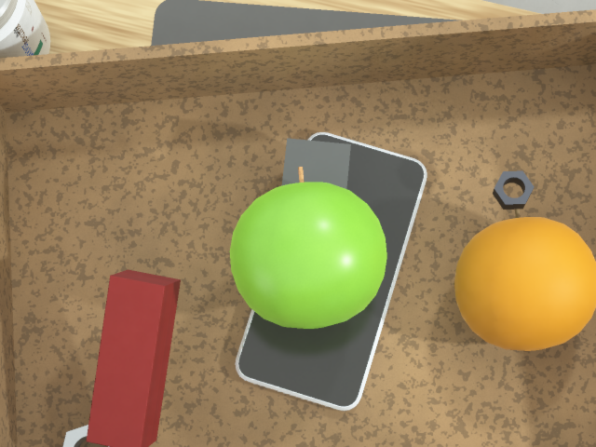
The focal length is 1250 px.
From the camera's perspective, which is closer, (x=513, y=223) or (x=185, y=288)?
(x=513, y=223)

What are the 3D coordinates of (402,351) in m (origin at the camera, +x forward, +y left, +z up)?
(0.727, -0.061, -0.074)

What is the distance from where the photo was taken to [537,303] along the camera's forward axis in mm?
656

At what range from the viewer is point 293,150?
70.7cm

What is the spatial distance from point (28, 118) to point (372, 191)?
0.702 feet

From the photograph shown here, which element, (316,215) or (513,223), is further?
(513,223)

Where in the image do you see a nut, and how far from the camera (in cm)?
(515, 179), 70.1 cm

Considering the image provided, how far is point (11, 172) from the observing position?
75.2 centimetres

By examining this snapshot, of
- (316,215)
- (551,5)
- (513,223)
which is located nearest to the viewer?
(316,215)

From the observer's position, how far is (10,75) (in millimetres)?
700

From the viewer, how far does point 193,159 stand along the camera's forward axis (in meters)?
0.75

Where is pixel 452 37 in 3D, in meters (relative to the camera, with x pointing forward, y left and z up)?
(0.700, -0.086, 0.104)

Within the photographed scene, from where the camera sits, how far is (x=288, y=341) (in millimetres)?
720

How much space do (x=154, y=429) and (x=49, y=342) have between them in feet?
0.29

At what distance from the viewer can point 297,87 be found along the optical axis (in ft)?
2.49

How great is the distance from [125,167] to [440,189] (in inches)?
7.46

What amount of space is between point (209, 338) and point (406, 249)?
127mm

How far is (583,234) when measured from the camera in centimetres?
74.2
